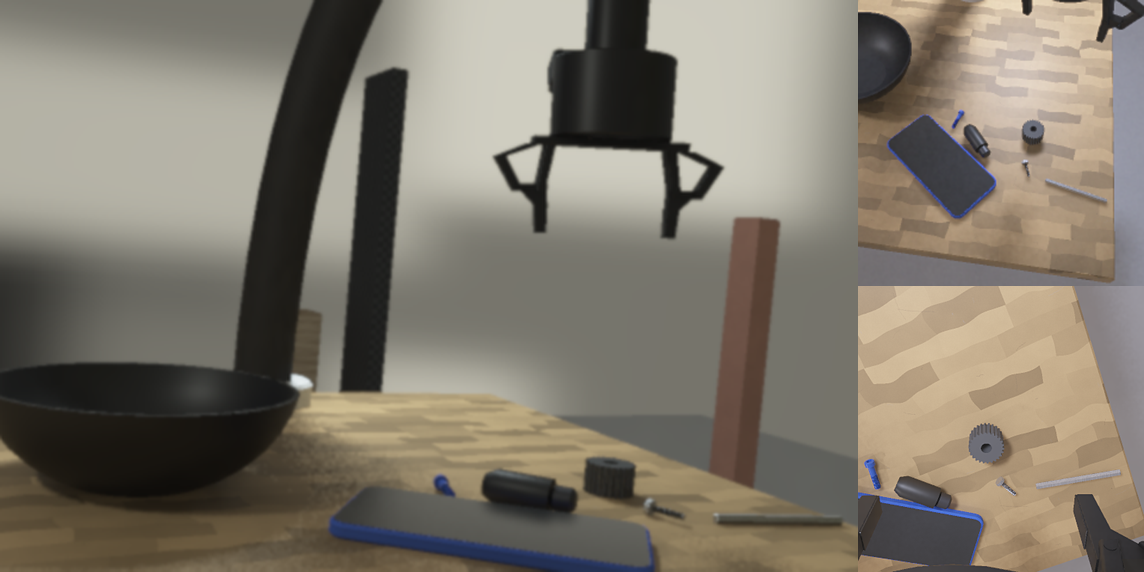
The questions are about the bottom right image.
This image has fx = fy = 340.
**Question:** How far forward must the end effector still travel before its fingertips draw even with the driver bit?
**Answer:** Approximately 16.1 cm

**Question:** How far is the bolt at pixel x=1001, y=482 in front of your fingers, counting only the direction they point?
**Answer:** Approximately 15.3 cm

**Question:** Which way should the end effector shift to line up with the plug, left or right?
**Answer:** Left

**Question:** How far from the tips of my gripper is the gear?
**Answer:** Approximately 16.4 cm

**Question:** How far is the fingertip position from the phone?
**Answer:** Approximately 23.4 cm

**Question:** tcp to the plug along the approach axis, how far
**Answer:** Approximately 14.0 cm

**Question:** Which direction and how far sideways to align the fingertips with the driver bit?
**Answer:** Right 8.8 cm

